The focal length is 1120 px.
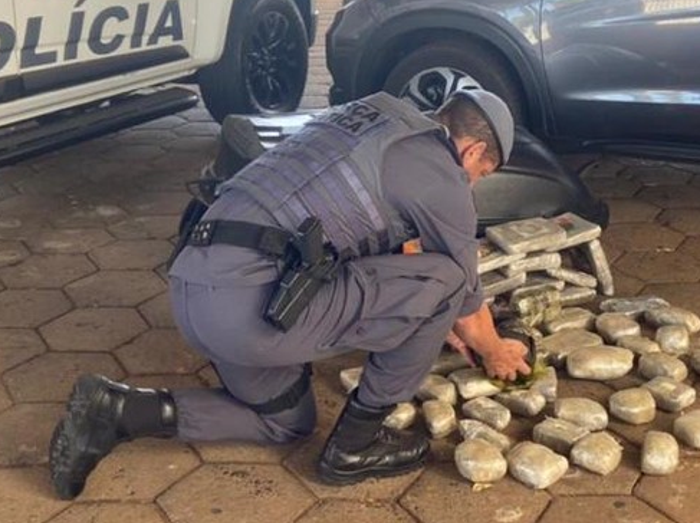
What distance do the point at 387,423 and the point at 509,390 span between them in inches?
14.9

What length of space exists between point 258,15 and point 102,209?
1421 millimetres

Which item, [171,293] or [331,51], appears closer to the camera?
[171,293]

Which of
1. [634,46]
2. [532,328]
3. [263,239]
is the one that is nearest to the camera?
[263,239]

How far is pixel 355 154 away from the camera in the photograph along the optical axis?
8.71ft

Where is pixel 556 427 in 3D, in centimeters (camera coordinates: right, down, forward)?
(55, 44, 299)

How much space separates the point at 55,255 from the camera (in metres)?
4.47

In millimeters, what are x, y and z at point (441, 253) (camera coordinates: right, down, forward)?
(226, -20, 2750)

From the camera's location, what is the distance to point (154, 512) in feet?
9.14

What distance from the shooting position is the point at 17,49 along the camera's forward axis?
14.5ft

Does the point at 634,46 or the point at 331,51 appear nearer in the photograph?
the point at 634,46

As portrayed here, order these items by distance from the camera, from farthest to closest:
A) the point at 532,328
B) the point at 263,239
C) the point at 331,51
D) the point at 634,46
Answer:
the point at 331,51 > the point at 634,46 > the point at 532,328 > the point at 263,239

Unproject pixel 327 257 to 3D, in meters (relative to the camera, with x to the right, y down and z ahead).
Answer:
(-0.05, -0.01, 2.64)

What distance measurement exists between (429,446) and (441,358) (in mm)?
450

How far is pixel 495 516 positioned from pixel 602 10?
7.89 ft

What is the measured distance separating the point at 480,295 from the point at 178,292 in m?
0.78

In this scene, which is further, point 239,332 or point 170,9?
point 170,9

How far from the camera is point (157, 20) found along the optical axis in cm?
512

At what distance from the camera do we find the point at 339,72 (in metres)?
5.11

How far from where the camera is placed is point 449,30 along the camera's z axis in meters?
4.82

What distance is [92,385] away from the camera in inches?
111

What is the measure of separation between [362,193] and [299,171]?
0.16m

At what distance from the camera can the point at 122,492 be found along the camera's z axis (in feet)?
9.44
